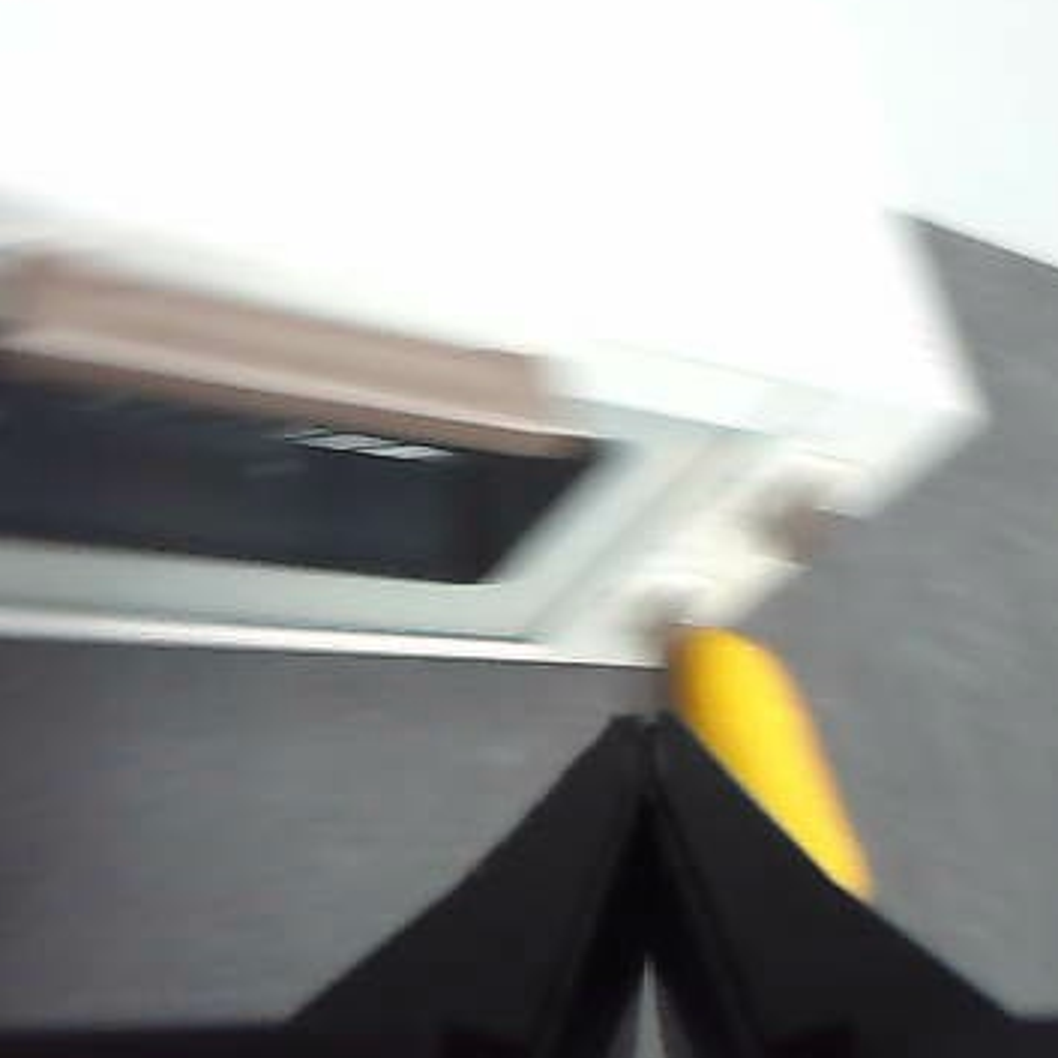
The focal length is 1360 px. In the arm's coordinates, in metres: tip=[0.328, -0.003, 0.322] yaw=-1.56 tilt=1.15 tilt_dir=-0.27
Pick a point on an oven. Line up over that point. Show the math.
Oven: at (409, 94)
Where the gripper would land: below the picture
Offset right in the picture ≈ -0.006 m
Offset up in the picture ≈ 0.247 m
Picture right, in the arm's axes = (cos(yaw), sin(yaw)) = (cos(-1.56), sin(-1.56)) = (0.011, -1.000)
Picture up, in the arm's axes = (-sin(yaw), cos(yaw)) = (1.000, 0.011)
Move = offset right * picture right + offset up * picture up = -0.006 * (0.011, -1.000) + 0.247 * (1.000, 0.011) = (0.247, 0.009) m
Goal = tip + move = (0.328, -0.003) + (0.247, 0.009) = (0.575, 0.006) m
Length of the move = sqrt(0.247^2 + 0.009^2) = 0.247 m
Already lined up (within 0.02 m)? 0.247 >= 0.02, so no
